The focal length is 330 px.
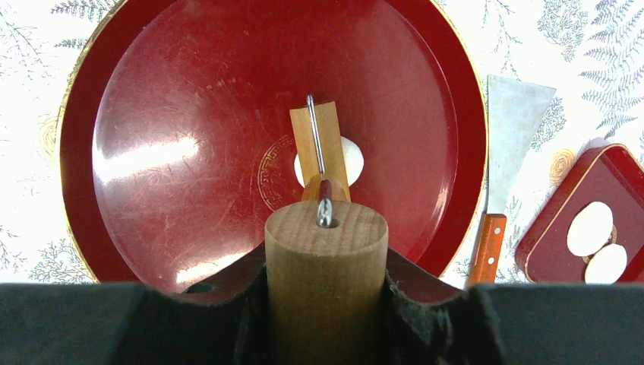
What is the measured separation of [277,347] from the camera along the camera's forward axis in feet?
0.29

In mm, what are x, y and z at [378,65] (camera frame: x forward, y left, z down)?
(247, -40, -91)

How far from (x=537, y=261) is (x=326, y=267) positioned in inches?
14.75

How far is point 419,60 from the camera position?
255mm

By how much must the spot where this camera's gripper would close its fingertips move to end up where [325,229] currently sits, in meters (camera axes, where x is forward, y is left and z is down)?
(-0.059, -0.001, -0.006)

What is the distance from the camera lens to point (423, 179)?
285mm

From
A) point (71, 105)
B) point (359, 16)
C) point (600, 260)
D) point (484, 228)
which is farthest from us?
point (600, 260)

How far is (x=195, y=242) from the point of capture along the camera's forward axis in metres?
0.24

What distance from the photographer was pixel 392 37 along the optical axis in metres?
0.24

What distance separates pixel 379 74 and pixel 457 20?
8.2cm

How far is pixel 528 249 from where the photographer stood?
33.3 cm

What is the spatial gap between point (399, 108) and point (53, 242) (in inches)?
10.36

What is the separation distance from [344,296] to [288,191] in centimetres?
17.6

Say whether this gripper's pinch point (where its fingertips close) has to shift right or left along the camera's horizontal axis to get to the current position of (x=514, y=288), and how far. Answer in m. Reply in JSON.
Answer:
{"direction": "right", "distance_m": 0.021}

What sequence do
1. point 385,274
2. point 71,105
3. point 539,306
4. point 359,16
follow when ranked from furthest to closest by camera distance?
point 359,16, point 71,105, point 385,274, point 539,306

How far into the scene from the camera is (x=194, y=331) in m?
0.04

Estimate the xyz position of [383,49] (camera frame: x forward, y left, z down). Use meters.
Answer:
(0.245, -0.044, -0.103)

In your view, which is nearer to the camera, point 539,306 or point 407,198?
point 539,306

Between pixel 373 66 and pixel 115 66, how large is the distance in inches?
6.74

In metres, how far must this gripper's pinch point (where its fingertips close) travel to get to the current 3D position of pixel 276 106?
0.12

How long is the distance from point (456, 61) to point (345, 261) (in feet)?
0.75

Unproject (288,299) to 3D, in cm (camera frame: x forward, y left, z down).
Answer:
(8.4, 0.9, 2.9)

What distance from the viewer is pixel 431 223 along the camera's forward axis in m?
0.30

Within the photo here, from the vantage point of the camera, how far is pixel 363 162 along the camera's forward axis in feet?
0.86

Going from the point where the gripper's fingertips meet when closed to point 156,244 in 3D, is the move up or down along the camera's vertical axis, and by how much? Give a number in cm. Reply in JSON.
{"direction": "down", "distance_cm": 2.3}

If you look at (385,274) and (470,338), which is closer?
(470,338)
